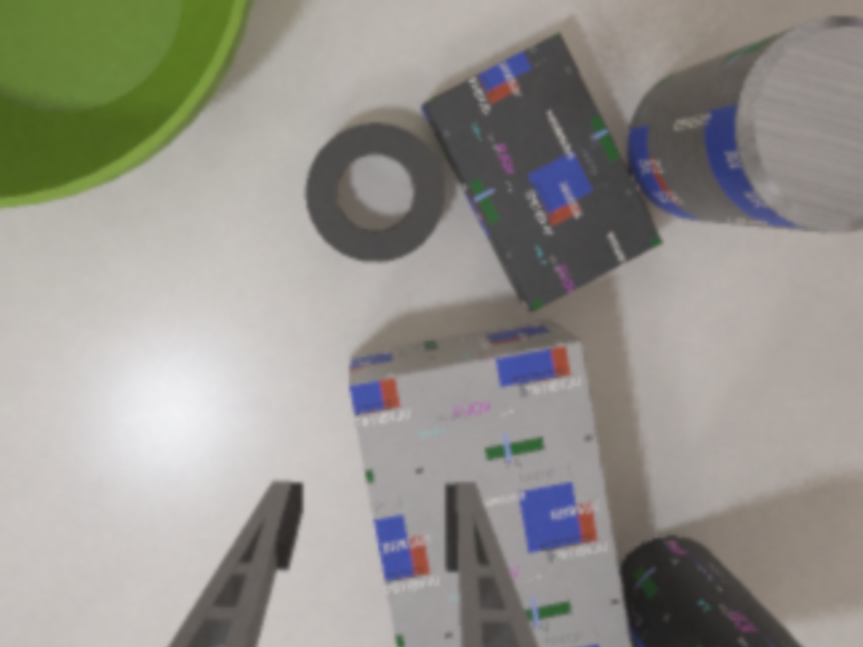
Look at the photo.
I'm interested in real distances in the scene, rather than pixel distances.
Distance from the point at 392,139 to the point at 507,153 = 46 mm
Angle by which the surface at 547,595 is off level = 0 deg
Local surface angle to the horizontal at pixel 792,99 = 0 deg
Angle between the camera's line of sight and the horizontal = 81 deg
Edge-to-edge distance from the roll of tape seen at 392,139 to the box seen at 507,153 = 6 mm
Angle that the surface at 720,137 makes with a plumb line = 0 deg
